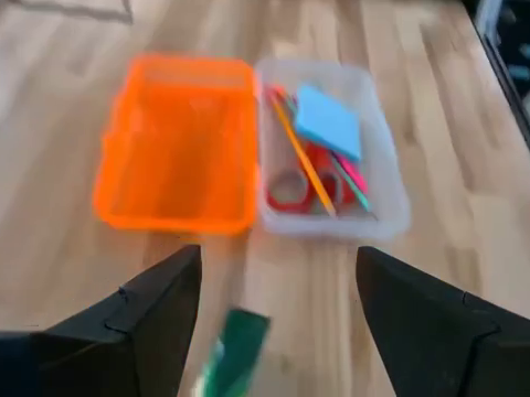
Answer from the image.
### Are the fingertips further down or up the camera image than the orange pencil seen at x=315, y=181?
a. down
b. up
a

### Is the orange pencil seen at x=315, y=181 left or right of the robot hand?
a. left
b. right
b

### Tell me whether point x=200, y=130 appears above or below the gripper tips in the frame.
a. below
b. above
b

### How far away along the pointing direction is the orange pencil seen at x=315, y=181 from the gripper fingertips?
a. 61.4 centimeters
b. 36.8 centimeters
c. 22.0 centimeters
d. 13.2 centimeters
c

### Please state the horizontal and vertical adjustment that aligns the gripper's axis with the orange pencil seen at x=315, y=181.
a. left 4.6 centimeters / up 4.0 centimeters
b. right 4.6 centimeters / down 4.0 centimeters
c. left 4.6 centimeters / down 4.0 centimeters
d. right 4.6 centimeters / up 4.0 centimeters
b

